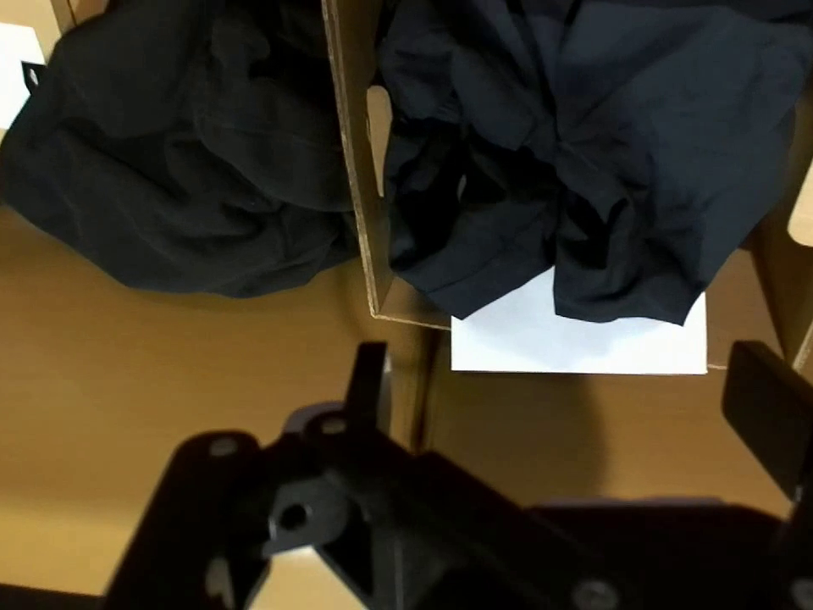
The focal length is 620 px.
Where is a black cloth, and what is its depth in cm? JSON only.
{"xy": [590, 138], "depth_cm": 45.2}
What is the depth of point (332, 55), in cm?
45.1
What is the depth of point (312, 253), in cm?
63.2
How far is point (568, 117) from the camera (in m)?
0.464
